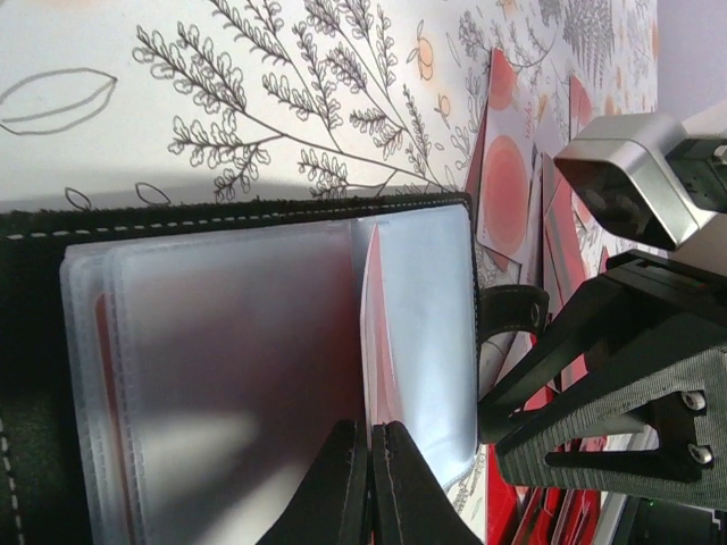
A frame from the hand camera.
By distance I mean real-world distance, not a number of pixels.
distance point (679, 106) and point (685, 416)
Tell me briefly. approx 659 mm
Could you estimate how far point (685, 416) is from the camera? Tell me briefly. 157 mm or so.
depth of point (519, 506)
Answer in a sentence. It's about 243 mm away.
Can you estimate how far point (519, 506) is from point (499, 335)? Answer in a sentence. They're about 92 mm apart.
